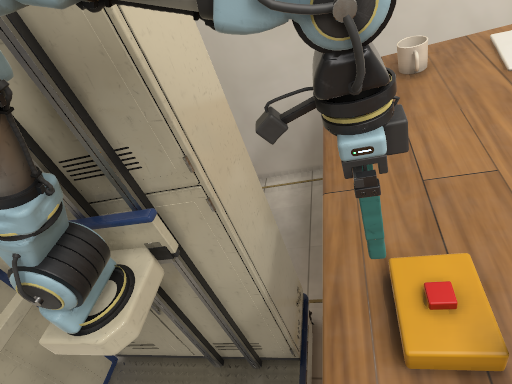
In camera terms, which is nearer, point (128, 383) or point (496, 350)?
point (496, 350)

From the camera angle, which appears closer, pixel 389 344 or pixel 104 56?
pixel 104 56

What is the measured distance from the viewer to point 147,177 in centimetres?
62.0

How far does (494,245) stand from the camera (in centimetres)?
56.7

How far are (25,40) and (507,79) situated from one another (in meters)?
1.094

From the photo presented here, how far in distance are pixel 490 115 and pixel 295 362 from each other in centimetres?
91.3

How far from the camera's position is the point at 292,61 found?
5.402 ft

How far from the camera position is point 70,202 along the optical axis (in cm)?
65.9

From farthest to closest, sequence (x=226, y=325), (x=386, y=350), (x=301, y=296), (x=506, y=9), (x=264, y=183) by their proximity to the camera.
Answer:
(x=264, y=183) → (x=506, y=9) → (x=301, y=296) → (x=226, y=325) → (x=386, y=350)

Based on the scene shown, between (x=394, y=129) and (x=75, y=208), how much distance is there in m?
0.618

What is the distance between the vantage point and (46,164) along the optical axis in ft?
2.017

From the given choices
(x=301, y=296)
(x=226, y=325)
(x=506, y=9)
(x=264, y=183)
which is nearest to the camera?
(x=226, y=325)

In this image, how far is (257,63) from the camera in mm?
1679

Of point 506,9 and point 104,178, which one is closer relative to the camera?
point 104,178

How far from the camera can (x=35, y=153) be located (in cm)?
59.7

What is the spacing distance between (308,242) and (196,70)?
1.197m

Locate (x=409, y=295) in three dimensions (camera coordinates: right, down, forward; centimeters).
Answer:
(22.9, 15.4, 49.8)

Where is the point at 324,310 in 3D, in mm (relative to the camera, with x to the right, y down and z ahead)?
(119, 205, 578)

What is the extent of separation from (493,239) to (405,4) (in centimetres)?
123.5

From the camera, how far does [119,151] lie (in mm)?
587

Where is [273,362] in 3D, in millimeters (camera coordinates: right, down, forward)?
(59, 571, 1119)

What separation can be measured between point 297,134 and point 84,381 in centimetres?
150.2

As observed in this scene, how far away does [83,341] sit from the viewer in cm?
55.2
